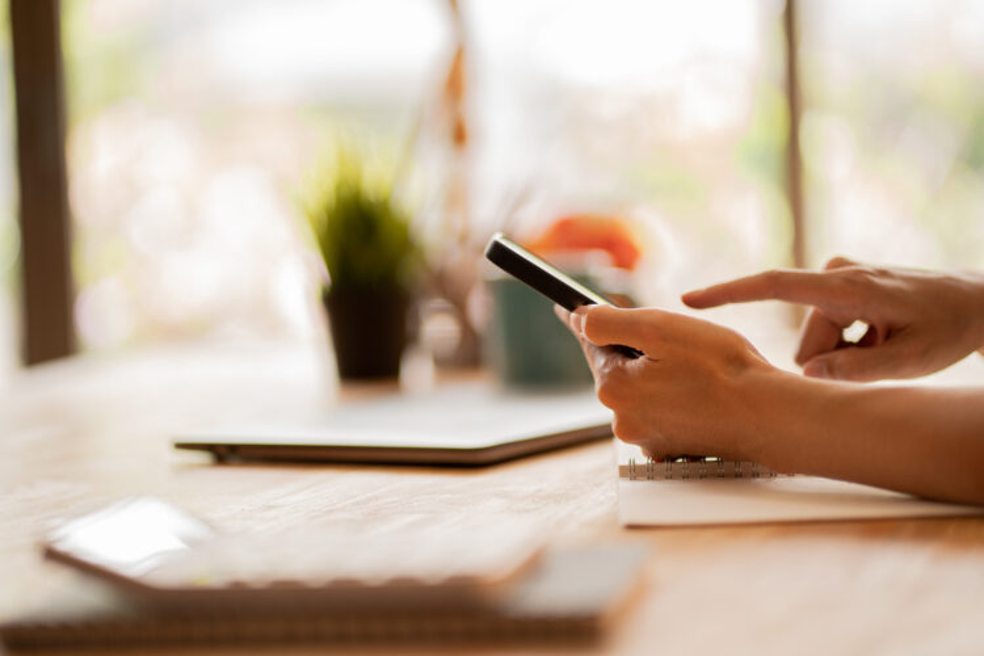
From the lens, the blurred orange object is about 1.55 metres away.
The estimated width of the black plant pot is 0.09 metres.
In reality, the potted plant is 0.09 metres wide.
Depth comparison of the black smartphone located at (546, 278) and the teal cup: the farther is the teal cup.
